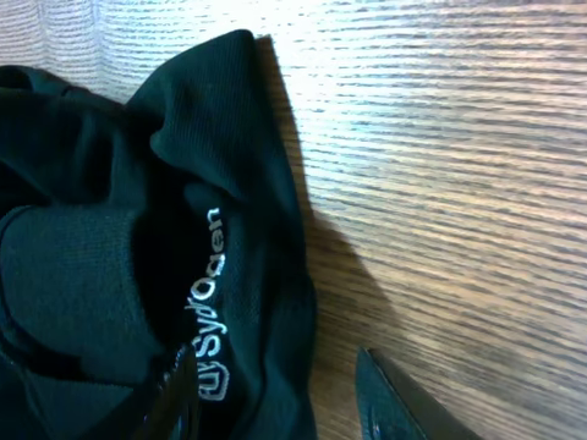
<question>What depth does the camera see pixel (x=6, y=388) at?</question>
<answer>Roughly 14.3 cm.</answer>
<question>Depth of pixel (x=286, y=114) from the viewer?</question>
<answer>Roughly 11.9 cm.</answer>
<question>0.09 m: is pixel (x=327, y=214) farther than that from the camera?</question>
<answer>Yes.</answer>
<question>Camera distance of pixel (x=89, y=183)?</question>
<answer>Roughly 12.1 cm.</answer>
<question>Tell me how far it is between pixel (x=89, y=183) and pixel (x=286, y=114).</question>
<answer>Roughly 6.4 cm.</answer>
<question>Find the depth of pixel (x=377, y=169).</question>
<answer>Roughly 11.0 cm.</answer>
